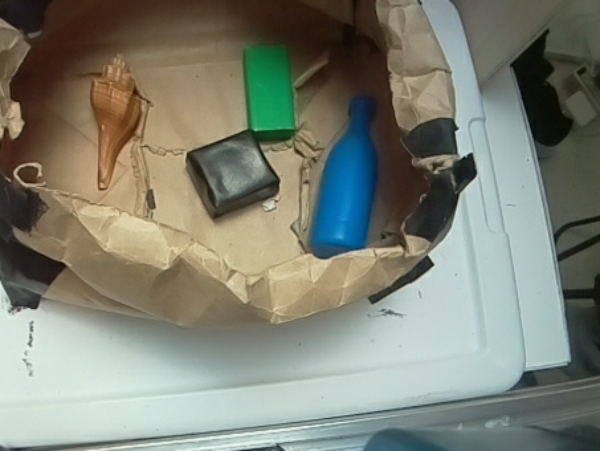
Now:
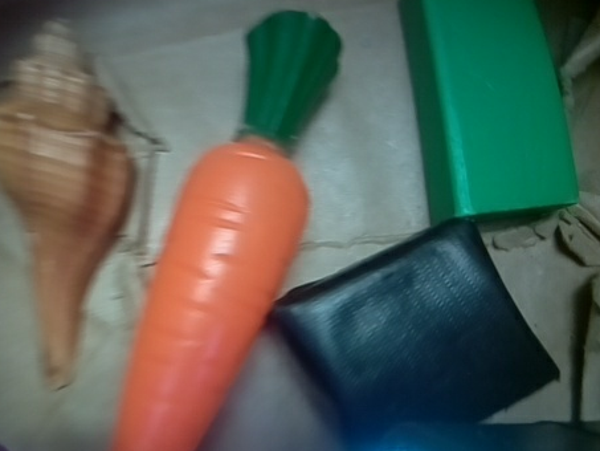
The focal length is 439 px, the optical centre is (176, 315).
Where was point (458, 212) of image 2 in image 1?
[252, 128]
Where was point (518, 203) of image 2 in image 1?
[272, 128]
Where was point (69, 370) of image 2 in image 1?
[109, 182]
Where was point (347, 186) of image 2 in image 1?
[219, 124]
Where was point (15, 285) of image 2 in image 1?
[89, 150]
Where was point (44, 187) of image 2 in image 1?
[113, 107]
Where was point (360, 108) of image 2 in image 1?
[226, 97]
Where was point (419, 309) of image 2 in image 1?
[234, 156]
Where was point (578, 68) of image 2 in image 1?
[298, 84]
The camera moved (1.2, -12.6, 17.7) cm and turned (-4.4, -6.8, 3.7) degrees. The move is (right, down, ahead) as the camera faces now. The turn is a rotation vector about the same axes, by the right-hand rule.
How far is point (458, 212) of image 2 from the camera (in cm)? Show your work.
In image 1: (252, 128)
Lens distortion: too large to triangulate
Depth by eye ≈ 9.5 cm
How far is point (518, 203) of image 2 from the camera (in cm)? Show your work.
In image 1: (272, 128)
Lens distortion: too large to triangulate
Depth by eye ≈ 9.2 cm
